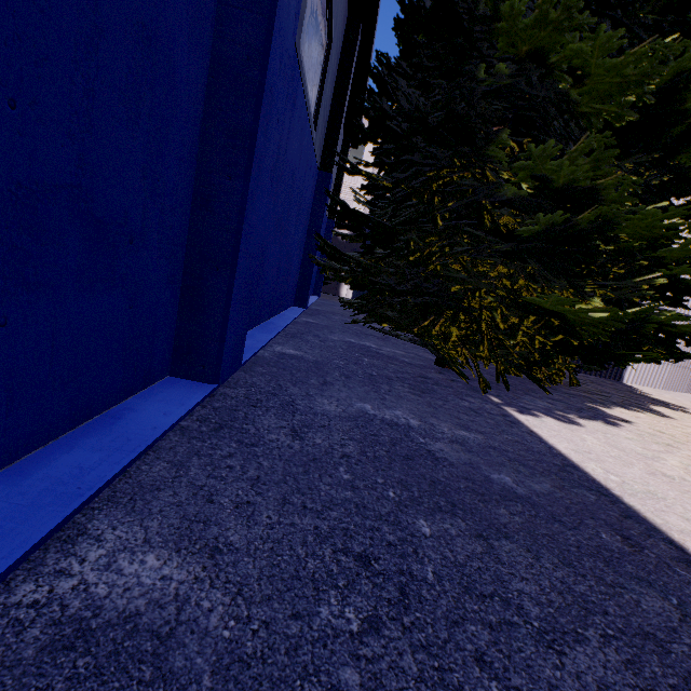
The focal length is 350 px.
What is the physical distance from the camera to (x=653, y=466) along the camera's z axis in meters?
4.24

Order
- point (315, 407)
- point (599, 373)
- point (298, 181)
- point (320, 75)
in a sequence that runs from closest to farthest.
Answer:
point (315, 407) < point (298, 181) < point (320, 75) < point (599, 373)

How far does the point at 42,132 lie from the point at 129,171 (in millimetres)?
689

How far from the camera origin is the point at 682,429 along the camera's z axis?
6801 millimetres

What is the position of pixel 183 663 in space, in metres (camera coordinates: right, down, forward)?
(-0.56, 1.10, 1.19)

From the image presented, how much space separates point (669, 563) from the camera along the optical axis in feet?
7.79

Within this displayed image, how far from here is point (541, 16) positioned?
445cm

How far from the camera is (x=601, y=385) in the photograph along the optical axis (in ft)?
34.2

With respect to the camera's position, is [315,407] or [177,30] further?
[315,407]

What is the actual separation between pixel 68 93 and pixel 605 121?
821 cm

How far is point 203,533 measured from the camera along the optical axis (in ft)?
5.77

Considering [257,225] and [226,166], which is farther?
[257,225]

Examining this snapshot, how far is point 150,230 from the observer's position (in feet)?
8.93

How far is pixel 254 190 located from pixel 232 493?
2.87 meters

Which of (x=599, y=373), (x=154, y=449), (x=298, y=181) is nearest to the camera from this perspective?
(x=154, y=449)

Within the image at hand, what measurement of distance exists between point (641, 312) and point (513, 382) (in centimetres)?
287

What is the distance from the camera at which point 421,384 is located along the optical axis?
5.77m

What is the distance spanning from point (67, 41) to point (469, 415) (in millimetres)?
4913

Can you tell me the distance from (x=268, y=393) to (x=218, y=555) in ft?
7.49

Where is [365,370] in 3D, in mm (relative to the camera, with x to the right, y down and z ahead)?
(340, 432, 5887)

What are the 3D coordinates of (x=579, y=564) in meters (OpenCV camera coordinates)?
(1.46, 1.36, 2.16)

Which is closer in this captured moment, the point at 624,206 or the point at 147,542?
the point at 147,542

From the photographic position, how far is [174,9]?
8.02 feet
